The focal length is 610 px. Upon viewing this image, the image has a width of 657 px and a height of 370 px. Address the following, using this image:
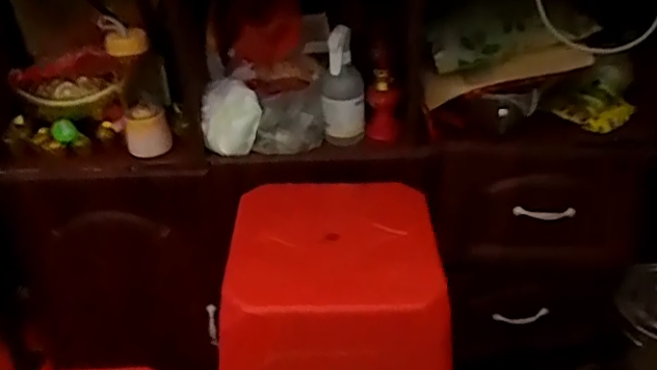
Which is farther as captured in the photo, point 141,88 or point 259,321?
point 141,88

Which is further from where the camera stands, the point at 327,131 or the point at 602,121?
the point at 602,121

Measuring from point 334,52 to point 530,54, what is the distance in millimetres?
377

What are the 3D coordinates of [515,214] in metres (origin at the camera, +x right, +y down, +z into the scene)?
(0.350, 0.056, 1.148)

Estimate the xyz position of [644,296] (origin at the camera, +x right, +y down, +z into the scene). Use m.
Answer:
(0.668, 0.237, 1.295)

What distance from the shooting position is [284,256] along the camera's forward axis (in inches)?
33.50

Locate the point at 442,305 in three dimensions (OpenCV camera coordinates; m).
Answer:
(0.151, 0.159, 0.809)

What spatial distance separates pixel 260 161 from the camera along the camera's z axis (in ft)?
3.58

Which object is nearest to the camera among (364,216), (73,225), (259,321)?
(259,321)

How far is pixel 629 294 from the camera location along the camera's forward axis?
4.229ft

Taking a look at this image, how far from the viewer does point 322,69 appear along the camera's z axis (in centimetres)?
107.4

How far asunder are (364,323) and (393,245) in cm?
13.6

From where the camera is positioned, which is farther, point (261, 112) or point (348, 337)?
point (261, 112)

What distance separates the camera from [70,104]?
3.664ft

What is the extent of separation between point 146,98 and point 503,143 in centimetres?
65.4

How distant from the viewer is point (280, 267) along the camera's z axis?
0.85 meters

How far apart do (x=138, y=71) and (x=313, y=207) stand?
423 millimetres

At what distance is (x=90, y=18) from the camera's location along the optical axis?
1.09 metres

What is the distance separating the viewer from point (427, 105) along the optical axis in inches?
44.11

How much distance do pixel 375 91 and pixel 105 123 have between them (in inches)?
19.60

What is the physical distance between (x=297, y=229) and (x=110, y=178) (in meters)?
0.40

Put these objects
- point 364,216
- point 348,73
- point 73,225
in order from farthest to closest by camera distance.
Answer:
point 73,225 > point 348,73 > point 364,216

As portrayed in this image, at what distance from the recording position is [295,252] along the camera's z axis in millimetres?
854
